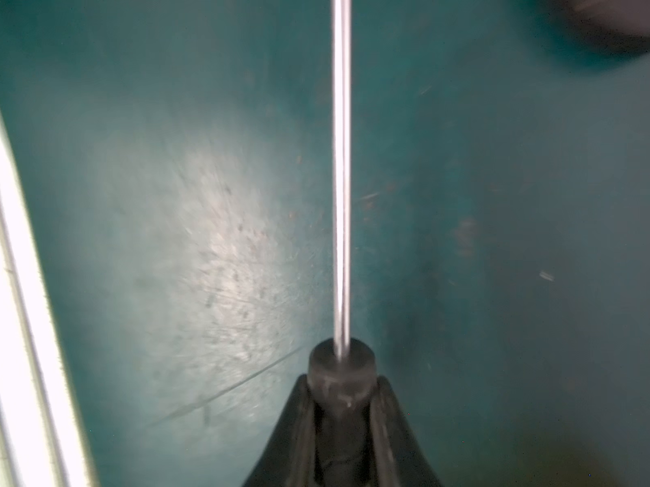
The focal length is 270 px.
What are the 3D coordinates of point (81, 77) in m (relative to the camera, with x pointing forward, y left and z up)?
(0.175, 0.155, 0.099)

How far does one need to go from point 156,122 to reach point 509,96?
0.234m

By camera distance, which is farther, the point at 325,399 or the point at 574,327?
the point at 574,327

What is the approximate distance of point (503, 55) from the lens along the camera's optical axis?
18.0cm

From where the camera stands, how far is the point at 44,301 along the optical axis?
17.8cm

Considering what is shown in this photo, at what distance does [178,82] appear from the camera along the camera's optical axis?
6.95 inches

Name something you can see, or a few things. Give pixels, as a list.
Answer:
- black-handled screwdriver [341,169]

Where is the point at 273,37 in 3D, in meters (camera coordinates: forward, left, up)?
(0.177, 0.034, 0.125)

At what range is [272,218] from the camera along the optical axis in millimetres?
179

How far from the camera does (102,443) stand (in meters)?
0.181

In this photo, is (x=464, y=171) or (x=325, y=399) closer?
(x=325, y=399)

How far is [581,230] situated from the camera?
184mm

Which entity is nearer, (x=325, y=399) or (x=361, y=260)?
(x=325, y=399)

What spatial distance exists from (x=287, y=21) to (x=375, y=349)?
0.688 ft

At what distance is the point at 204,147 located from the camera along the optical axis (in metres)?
0.178

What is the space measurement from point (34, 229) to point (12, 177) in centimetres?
3.4

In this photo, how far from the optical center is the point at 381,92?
179 millimetres

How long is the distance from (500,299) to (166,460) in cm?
24.3
